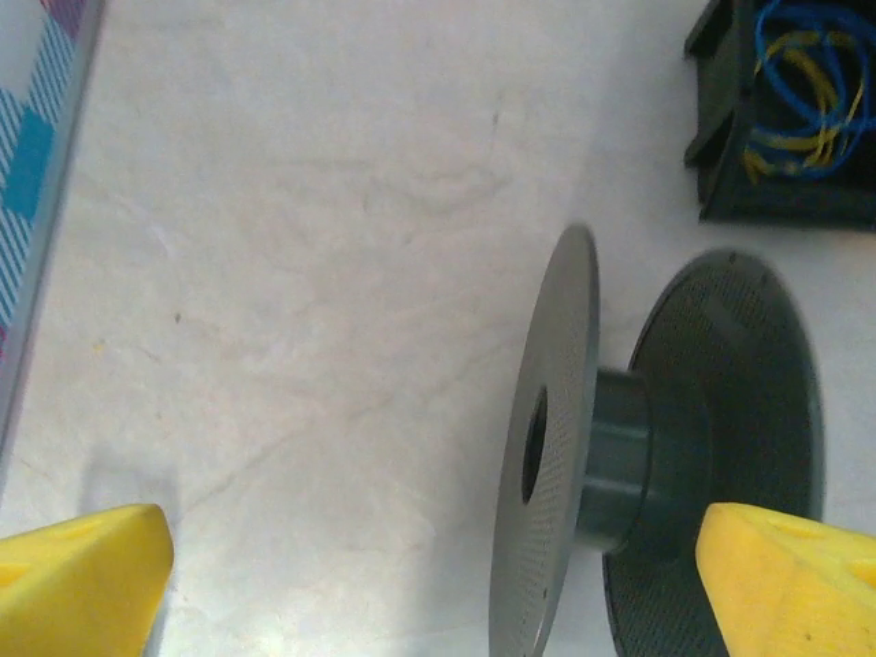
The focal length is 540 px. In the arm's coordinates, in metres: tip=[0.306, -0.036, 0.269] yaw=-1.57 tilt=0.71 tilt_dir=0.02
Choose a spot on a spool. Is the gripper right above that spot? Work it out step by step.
Spool: pixel (643, 453)
Spot straight below the gripper: (438, 488)
Offset right in the picture ≈ 0.086 m
Offset up in the picture ≈ 0.016 m
Picture right, in the arm's axes = (cos(yaw), sin(yaw)) = (cos(-1.57), sin(-1.57)) = (0.001, -1.000)
Picture up, in the arm's axes = (-sin(yaw), cos(yaw)) = (1.000, 0.001)
Move = offset right × picture right + offset up × picture up = 0.086 × (0.001, -1.000) + 0.016 × (1.000, 0.001) = (0.016, -0.086) m
Target = tip + move = (0.306, -0.036) + (0.016, -0.086) = (0.322, -0.122) m
Length of the move = √(0.016² + (-0.086)²) = 0.087 m
Lined up (within 0.02 m)? 0.087 ≥ 0.02, so no
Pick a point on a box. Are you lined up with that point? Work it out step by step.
Box: pixel (787, 123)
Spot straight below the gripper: (438, 488)
Offset right in the picture ≈ 0.248 m
Offset up in the picture ≈ 0.243 m
Picture right, in the arm's axes = (cos(yaw), sin(yaw)) = (cos(-1.57), sin(-1.57)) = (0.001, -1.000)
Picture up, in the arm's axes = (-sin(yaw), cos(yaw)) = (1.000, 0.001)
Move = offset right × picture right + offset up × picture up = 0.248 × (0.001, -1.000) + 0.243 × (1.000, 0.001) = (0.243, -0.248) m
Target = tip + move = (0.306, -0.036) + (0.243, -0.248) = (0.549, -0.284) m
Length of the move = √(0.243² + (-0.248)²) = 0.347 m
Lined up (within 0.02 m)? 0.347 ≥ 0.02, so no
